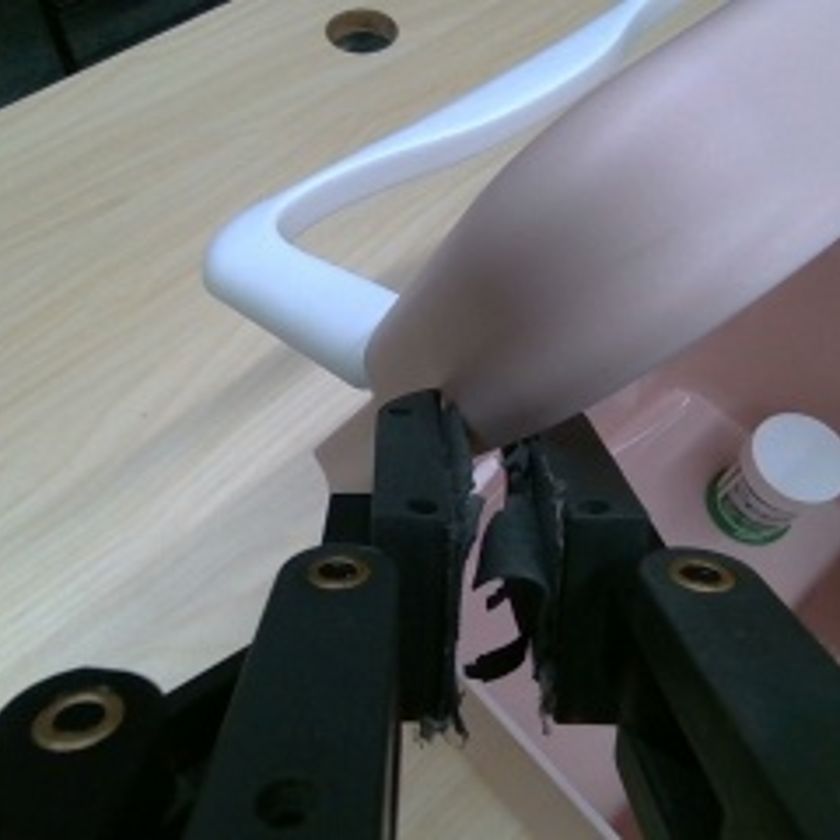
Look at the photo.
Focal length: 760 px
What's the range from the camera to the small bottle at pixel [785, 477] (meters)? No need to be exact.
Roughly 0.30 meters.
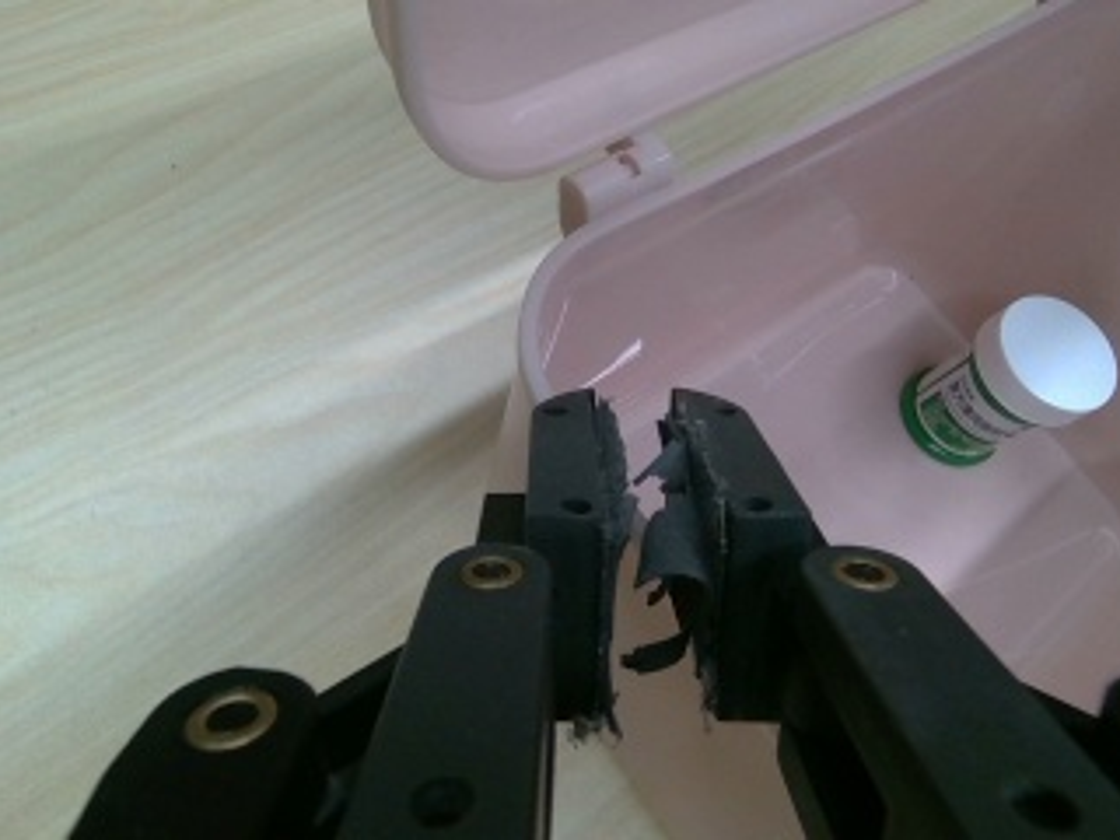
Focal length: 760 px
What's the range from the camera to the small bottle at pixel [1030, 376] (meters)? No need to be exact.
Roughly 0.23 meters.
